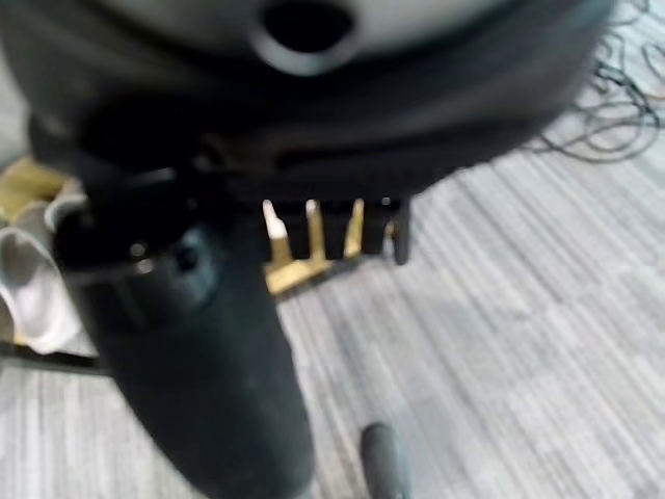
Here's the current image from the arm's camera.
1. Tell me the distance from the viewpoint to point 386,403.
About 51.5 centimeters.
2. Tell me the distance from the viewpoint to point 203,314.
About 5.7 centimeters.
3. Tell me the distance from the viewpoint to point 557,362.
About 49.0 centimeters.
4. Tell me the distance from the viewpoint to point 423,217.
About 62.1 centimeters.
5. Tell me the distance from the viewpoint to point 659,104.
About 60.0 centimeters.
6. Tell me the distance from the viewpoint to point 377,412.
About 51.3 centimeters.
